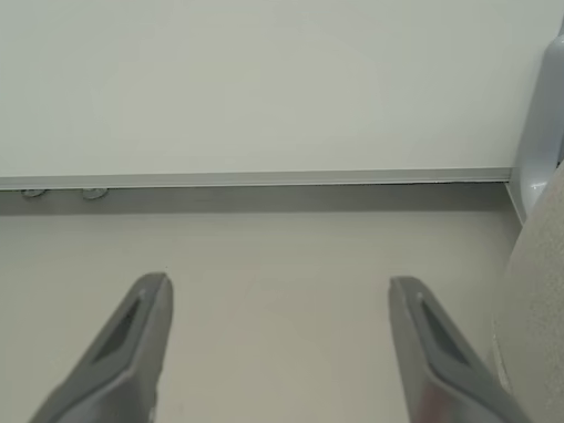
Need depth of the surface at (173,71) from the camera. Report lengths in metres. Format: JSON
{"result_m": 0.586}
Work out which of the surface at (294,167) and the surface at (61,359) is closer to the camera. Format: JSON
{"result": "surface at (61,359)"}
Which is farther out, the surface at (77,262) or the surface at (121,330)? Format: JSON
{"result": "surface at (77,262)"}
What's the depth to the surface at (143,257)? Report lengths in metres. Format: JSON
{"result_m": 0.676}
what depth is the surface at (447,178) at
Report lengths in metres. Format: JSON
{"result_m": 0.657}
